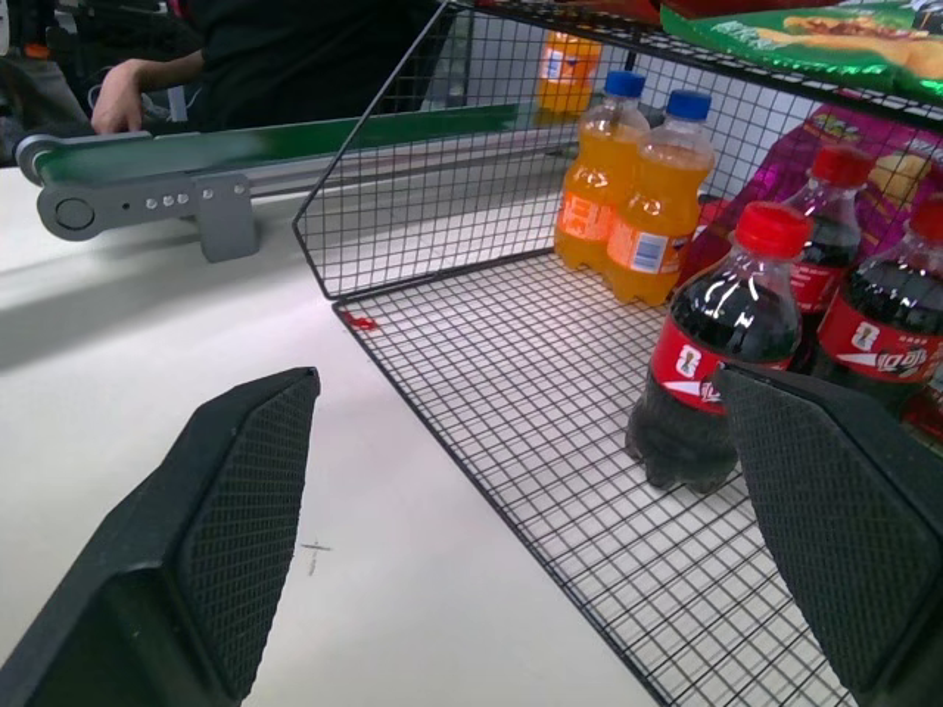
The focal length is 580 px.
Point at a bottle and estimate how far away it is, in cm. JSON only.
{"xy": [734, 312], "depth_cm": 26.3}
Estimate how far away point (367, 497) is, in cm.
29.3
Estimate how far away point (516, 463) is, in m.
0.323
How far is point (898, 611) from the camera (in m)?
0.062
